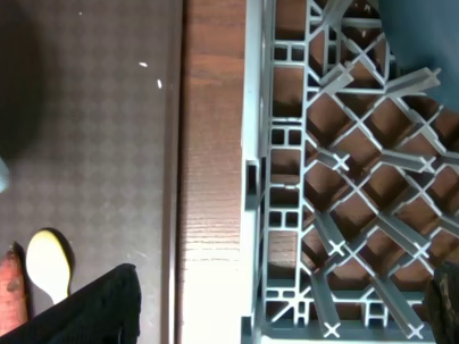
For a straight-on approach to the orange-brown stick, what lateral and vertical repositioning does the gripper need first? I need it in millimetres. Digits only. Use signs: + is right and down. -219, 163
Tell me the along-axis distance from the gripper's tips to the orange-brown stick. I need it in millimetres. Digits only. 147
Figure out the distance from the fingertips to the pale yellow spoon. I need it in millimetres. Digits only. 292
